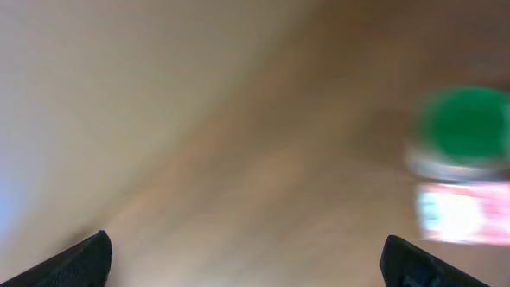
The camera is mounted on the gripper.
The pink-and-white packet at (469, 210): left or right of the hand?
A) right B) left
A) right
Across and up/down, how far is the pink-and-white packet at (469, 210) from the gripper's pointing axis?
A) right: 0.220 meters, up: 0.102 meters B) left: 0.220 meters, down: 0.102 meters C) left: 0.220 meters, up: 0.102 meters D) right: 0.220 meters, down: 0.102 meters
D) right: 0.220 meters, down: 0.102 meters
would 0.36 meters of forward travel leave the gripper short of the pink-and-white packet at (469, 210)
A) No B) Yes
A) No
